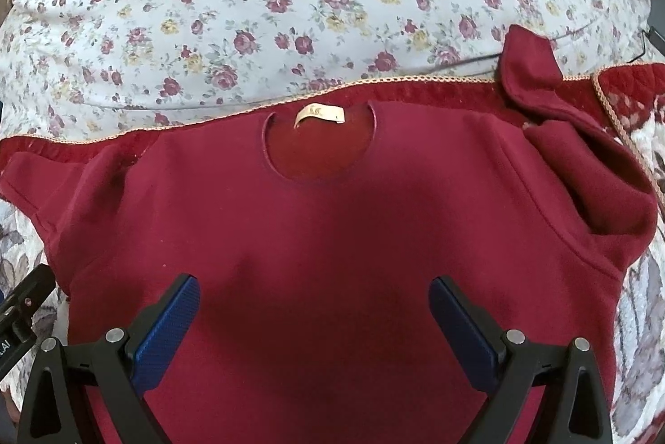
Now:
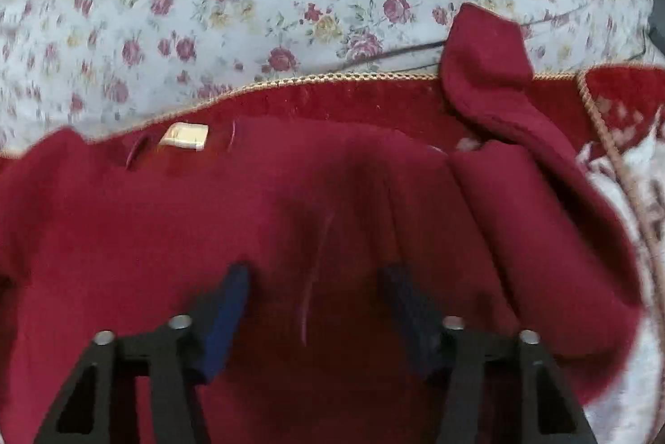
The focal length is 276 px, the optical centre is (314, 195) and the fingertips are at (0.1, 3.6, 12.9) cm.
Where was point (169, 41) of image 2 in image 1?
[287, 36]
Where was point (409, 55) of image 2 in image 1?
[476, 63]
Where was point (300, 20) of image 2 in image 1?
[401, 32]
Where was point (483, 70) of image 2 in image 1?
[529, 74]
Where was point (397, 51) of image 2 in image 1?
[468, 60]
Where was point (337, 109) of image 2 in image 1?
[433, 101]
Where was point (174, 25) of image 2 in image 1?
[293, 23]
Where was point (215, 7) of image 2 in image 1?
[331, 13]
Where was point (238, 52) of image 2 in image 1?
[351, 52]
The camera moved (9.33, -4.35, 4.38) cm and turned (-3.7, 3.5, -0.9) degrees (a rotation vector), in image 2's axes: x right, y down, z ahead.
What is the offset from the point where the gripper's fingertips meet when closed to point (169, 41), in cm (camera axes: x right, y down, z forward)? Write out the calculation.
Match in image 1: (287, 36)
Lens distortion: too large to triangulate
Depth by eye ≈ 20.3 cm
Right of the camera ≈ -13.6 cm
Down from the camera ≈ -14.5 cm
From the fingertips = (right, down, depth) − fingertips = (-13.6, -14.5, 20.3) − (0.1, 3.6, 12.9) = (-13.7, -18.1, 7.4) cm
If I closed now, would that point be between the fingertips? no
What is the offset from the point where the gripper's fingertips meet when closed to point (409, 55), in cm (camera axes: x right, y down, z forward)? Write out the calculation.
Match in image 1: (476, 63)
Lens distortion: too large to triangulate
Depth by eye ≈ 21.4 cm
Right of the camera ≈ 8.5 cm
Down from the camera ≈ -12.6 cm
From the fingertips = (right, down, depth) − fingertips = (8.5, -12.6, 21.4) − (0.1, 3.6, 12.9) = (8.4, -16.2, 8.5) cm
If I closed now, would that point be between the fingertips? no
